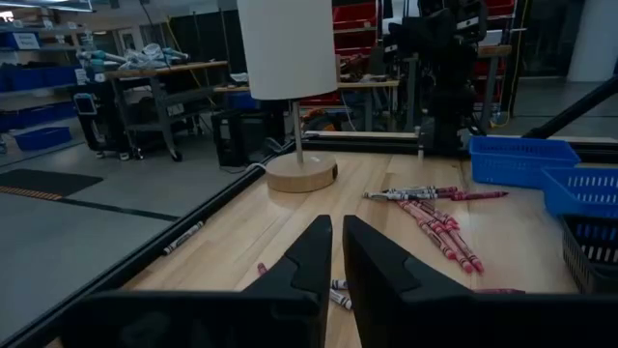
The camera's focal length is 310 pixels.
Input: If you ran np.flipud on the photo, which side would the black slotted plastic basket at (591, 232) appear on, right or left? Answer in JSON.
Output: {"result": "right"}
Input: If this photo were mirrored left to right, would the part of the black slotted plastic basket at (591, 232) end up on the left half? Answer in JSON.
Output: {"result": "yes"}
